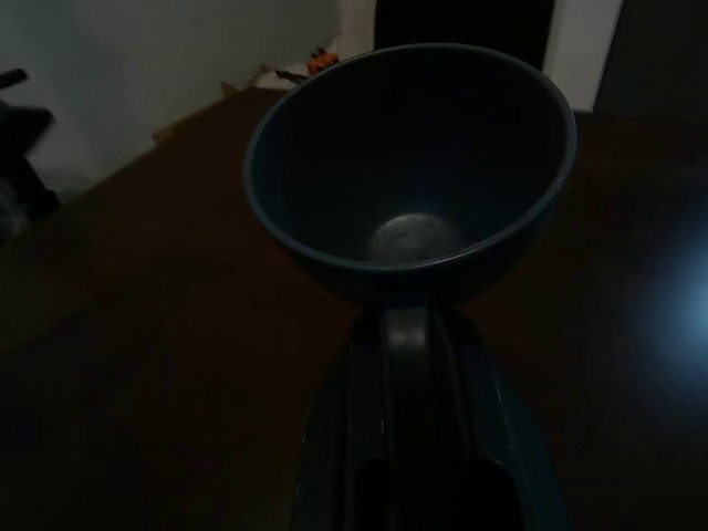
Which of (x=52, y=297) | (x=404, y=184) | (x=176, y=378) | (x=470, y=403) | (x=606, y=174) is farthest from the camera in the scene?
(x=606, y=174)

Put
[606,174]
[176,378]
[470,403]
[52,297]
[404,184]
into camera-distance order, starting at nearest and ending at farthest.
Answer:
[470,403]
[404,184]
[176,378]
[52,297]
[606,174]

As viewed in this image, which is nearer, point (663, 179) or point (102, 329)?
point (102, 329)

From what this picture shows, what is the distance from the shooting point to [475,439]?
71mm

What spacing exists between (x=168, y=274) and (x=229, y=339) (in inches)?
3.33

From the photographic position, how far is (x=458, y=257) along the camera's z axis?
82 mm

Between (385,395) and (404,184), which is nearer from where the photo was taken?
(385,395)

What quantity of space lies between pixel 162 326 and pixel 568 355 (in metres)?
0.233

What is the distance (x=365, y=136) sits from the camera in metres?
0.148

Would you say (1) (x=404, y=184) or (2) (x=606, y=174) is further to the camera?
(2) (x=606, y=174)

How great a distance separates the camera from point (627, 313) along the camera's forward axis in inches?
10.11

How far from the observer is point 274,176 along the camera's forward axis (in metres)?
0.126

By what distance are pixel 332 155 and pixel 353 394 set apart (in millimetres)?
87

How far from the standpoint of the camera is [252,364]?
0.785 feet

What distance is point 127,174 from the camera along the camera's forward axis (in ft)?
1.432

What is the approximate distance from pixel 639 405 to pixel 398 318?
18.3cm

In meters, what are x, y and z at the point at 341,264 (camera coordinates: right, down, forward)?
(-0.003, 0.001, 0.086)

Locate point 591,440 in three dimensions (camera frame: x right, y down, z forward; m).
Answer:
(0.107, 0.083, 0.204)

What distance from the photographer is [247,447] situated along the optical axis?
7.97 inches

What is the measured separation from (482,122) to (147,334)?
0.744 feet

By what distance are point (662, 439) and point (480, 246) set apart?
0.183 meters

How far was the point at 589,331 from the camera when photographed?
25.1 centimetres

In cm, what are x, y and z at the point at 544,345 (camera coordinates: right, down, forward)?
(10.4, 4.8, 24.6)
